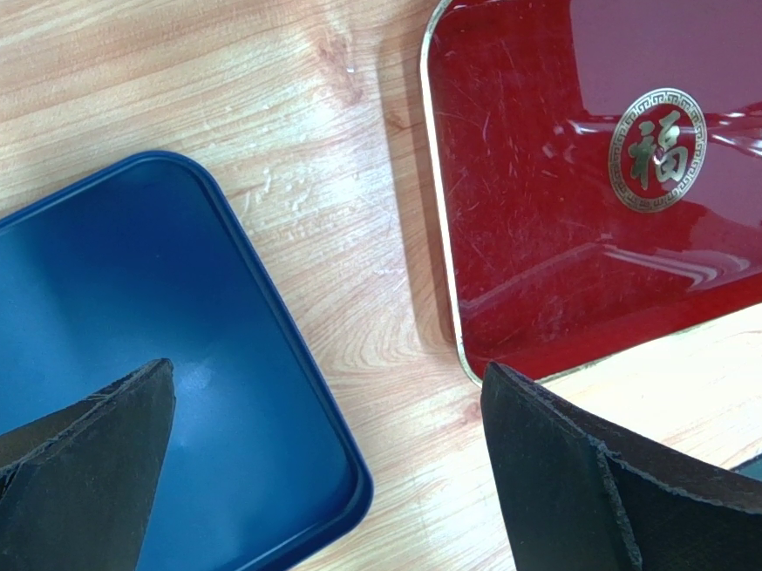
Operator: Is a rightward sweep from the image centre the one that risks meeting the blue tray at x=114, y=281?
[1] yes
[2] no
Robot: [2]
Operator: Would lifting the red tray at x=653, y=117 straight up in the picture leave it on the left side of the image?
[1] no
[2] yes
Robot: [1]
